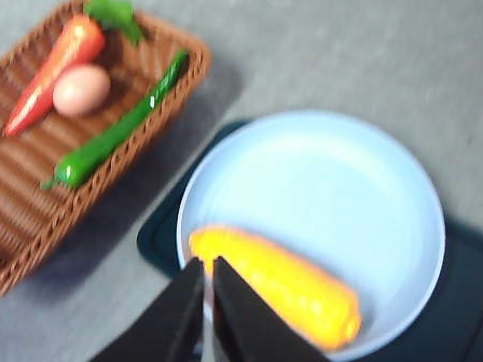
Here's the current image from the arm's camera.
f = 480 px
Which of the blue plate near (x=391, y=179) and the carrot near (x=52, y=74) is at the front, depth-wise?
blue plate
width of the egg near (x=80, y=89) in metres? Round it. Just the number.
0.06
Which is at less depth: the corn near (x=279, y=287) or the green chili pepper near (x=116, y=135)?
corn
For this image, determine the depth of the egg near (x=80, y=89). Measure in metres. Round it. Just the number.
0.47
